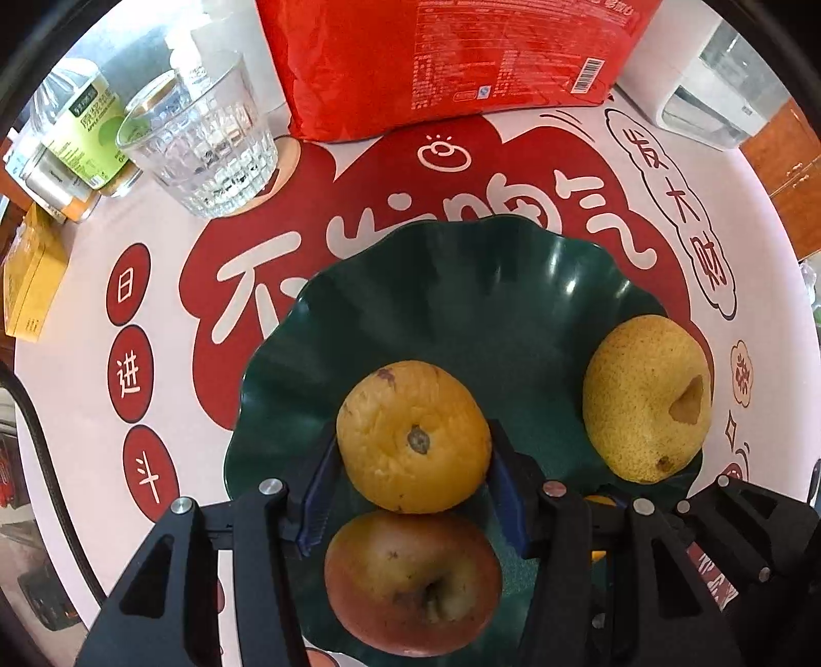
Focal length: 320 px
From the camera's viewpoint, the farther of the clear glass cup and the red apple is the clear glass cup.
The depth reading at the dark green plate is 13.7 centimeters.
